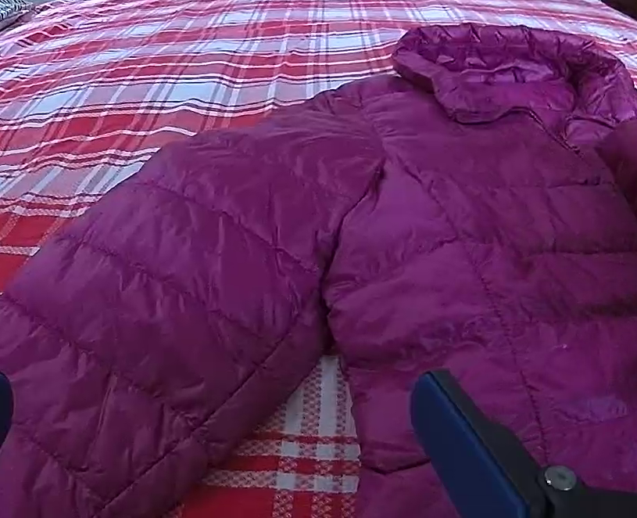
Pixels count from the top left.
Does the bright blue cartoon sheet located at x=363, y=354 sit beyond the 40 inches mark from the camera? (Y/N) not in view
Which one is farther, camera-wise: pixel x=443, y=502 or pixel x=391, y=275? pixel x=391, y=275
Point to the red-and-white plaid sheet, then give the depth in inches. x=65, y=131, 15.6 inches
